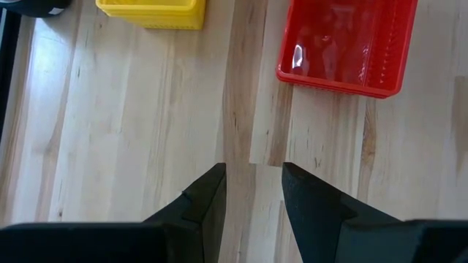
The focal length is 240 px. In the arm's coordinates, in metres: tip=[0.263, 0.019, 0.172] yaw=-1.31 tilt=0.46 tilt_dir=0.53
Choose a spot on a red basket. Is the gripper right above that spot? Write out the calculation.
Red basket: pixel (344, 44)
Where the gripper would land: (264, 162)
Error right in the image: about 0.100 m
Error up in the image: about 0.146 m
Image right, in the arm's axes = (cos(yaw), sin(yaw)) = (cos(-1.31), sin(-1.31)) = (0.258, -0.966)
Image up, in the arm's axes = (-sin(yaw), cos(yaw)) = (0.966, 0.258)
Move = error right * image right + error up * image up = 0.100 * (0.258, -0.966) + 0.146 * (0.966, 0.258) = (0.167, -0.059) m
Goal = tip + move = (0.263, 0.019) + (0.167, -0.059) = (0.430, -0.040) m
Distance to move = sqrt(0.167^2 + (-0.059)^2) = 0.177 m
Lined up (within 0.02 m)? 0.177 >= 0.02, so no
